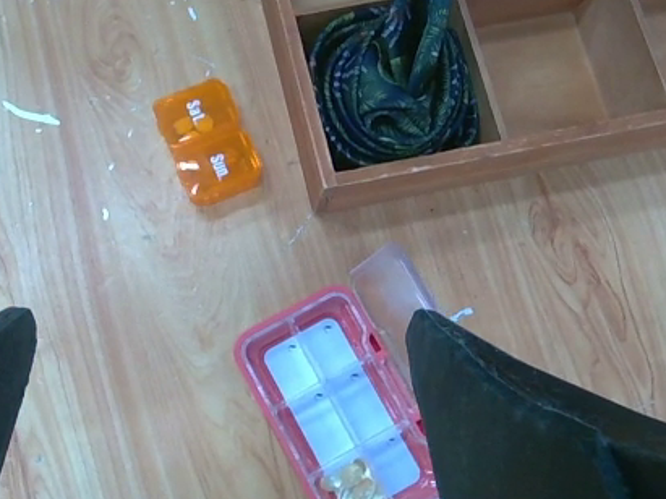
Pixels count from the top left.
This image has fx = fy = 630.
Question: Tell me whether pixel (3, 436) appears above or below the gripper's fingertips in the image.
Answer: Below.

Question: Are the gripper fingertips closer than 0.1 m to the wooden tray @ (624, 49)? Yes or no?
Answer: No.

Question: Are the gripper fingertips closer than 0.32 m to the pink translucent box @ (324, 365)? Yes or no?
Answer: Yes.

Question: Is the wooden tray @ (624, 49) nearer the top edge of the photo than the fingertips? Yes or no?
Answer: Yes.

